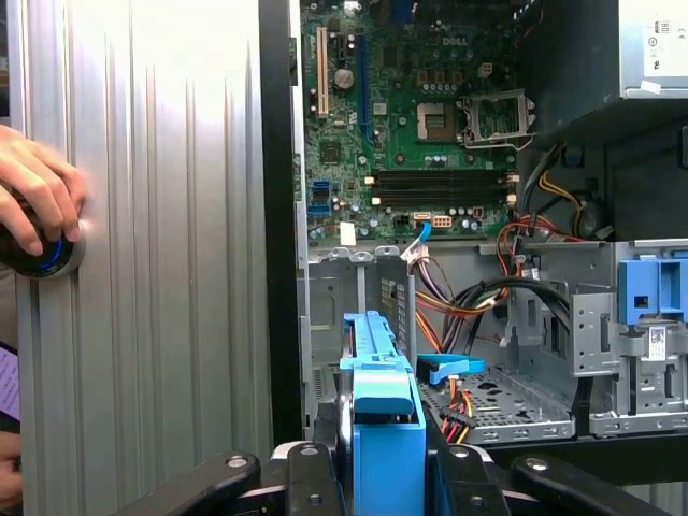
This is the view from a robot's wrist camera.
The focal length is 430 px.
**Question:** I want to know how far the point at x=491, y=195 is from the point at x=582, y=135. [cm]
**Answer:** about 10.1 centimetres

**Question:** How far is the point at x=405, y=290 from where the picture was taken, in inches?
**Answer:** about 12.6 inches

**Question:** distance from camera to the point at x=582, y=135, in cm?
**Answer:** about 41.5 centimetres

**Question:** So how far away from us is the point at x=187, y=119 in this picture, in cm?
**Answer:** about 43.8 centimetres

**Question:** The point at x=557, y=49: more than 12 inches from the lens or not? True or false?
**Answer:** true

